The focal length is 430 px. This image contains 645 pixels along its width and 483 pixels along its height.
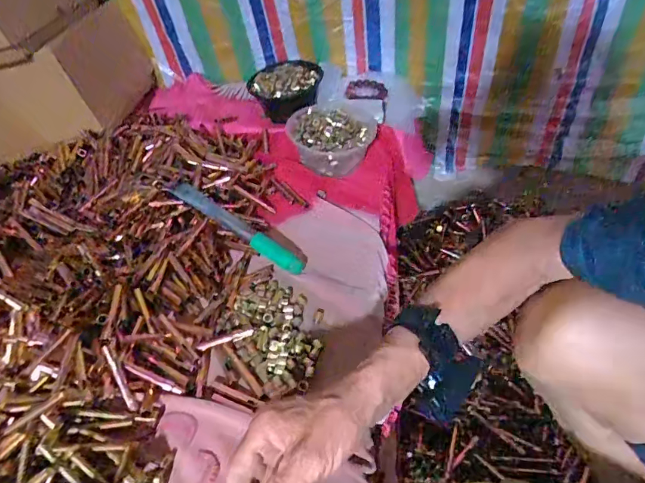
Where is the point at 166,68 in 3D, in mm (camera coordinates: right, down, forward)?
(-387, -428, 1047)

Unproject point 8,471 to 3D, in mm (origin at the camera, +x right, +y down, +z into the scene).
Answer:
(-319, 234, 432)

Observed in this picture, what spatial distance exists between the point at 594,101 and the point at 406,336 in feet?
3.183

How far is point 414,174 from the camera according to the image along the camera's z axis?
1197mm

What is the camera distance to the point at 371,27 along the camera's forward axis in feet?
2.863

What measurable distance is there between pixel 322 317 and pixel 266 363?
0.098m

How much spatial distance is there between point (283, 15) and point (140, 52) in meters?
0.366

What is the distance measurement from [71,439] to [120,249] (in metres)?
0.284

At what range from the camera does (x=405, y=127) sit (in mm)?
975

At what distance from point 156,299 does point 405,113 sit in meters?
0.645

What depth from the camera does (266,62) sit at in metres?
0.991

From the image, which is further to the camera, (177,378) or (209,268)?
(209,268)

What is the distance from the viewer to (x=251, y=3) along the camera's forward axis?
0.880 metres

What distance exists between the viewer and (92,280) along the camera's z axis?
589 millimetres

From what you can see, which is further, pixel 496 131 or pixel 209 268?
pixel 496 131

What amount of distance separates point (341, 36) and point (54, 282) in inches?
30.17

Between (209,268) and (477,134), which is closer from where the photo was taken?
(209,268)

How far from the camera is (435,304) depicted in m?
0.997

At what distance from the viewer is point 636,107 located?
3.508ft

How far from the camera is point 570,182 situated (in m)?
1.175

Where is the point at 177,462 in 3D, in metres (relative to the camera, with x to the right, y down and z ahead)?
(-0.156, 0.238, 0.459)

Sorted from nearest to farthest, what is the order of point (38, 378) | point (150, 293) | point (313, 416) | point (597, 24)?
point (313, 416) → point (38, 378) → point (150, 293) → point (597, 24)

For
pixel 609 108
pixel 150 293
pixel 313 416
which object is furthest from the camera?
pixel 609 108
